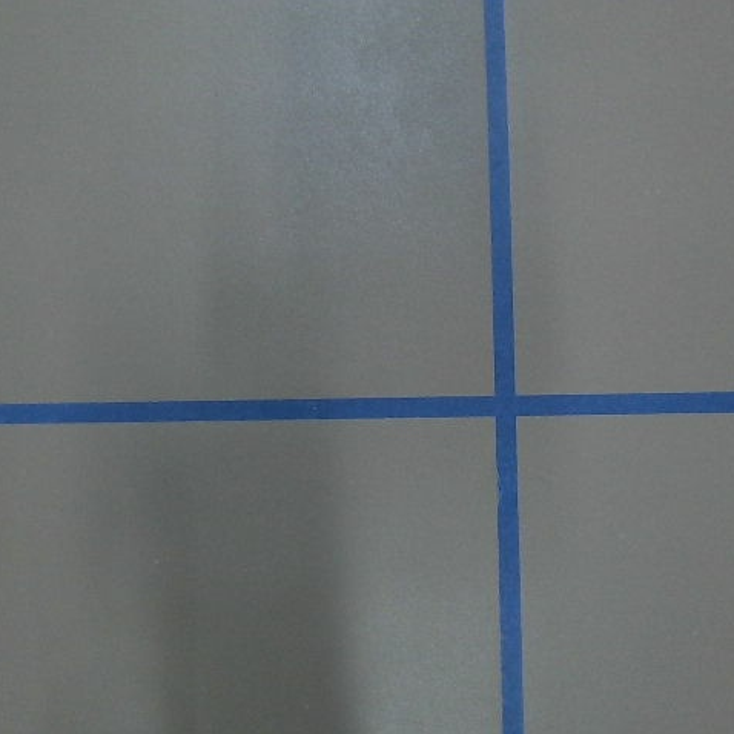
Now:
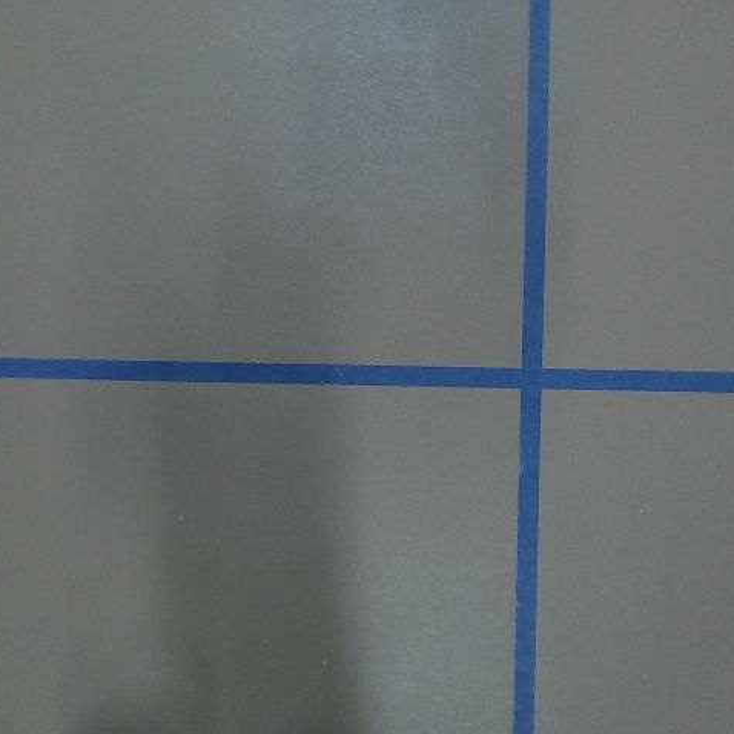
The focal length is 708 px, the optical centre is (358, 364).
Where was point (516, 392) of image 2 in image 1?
[491, 420]
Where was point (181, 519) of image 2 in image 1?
[158, 562]
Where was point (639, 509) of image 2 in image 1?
[620, 534]
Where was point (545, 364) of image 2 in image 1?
[519, 391]
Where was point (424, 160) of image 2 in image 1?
[389, 195]
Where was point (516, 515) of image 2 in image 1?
[497, 545]
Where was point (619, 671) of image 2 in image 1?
[610, 704]
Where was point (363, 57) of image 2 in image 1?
[326, 99]
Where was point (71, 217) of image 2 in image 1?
[43, 263]
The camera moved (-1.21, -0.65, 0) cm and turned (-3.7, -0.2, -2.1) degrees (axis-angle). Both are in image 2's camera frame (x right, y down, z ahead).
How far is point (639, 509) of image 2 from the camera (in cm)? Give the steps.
Same point in image 1: (620, 534)
Lens distortion: small
Corrected for the turn = (620, 534) rotated by (3.7, 0.2, 2.1) degrees = (614, 496)
Disparity in x = 614 − 639 = -25 px
Pixels from centre = 614 − 358 = 256 px
Depth = (focal length × move right − pixels from centre × move ahead) / disparity = (708 × (-1.21) − 256 × 0) / (-25) = (-856.68 − 0) / (-25) = -856.68 / (-25) = 34.3 cm
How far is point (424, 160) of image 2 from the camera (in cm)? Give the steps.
Same point in image 1: (389, 195)
Lens distortion: small
Corrected for the turn = (389, 195) rotated by (3.7, 0.2, 2.1) degrees = (399, 147)
Disparity in x = 399 − 424 = -25 px
Pixels from centre = 399 − 358 = 41 px
Depth = (focal length × move right − pixels from centre × move ahead) / disparity = (708 × (-1.21) − 41 × 0) / (-25) = (-856.68 − 0) / (-25) = -856.68 / (-25) = 34.3 cm
